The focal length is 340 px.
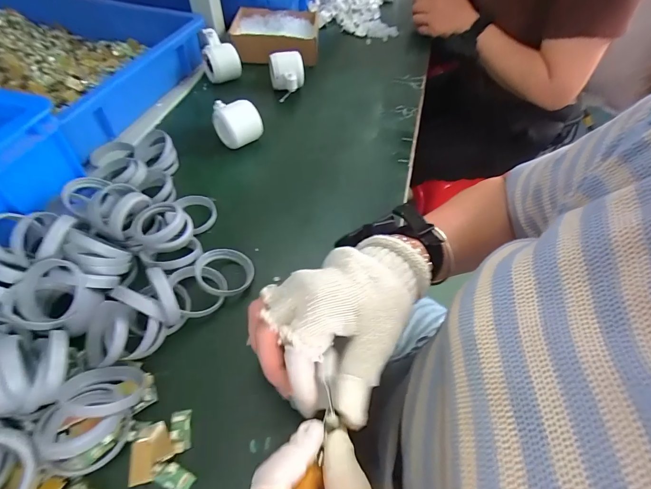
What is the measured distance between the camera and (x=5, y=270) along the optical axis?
1.024ft

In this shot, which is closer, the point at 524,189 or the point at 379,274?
the point at 379,274

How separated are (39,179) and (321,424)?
1.336 ft

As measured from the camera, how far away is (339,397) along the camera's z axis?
22.0 centimetres

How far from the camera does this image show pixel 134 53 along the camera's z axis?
2.164 ft

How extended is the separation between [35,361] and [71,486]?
11.5cm

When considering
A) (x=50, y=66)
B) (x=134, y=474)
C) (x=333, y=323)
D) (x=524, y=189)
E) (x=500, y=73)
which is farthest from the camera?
(x=500, y=73)

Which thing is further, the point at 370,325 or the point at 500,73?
the point at 500,73

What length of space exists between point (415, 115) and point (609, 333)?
19.22 inches

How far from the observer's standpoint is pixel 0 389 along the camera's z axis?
250mm

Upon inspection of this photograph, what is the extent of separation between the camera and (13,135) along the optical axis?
1.146 feet

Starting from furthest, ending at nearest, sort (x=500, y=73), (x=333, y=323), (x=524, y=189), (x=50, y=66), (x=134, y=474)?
(x=500, y=73) > (x=50, y=66) > (x=524, y=189) > (x=134, y=474) > (x=333, y=323)

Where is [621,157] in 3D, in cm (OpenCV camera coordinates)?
(18.4, -5.4, 21.1)

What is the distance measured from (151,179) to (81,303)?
0.194 metres

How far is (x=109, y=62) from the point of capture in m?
0.632

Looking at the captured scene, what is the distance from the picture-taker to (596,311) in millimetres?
180

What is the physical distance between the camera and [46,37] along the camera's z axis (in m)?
0.671

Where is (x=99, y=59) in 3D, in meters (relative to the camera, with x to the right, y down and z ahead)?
(-0.426, -0.347, 0.638)

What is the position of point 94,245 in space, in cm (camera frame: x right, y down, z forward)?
(-22.6, 0.1, 33.1)

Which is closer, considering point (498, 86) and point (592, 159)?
point (592, 159)

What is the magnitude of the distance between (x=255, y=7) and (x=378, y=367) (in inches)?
31.88

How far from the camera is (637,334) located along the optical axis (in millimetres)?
163

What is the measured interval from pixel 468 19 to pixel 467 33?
0.126 meters
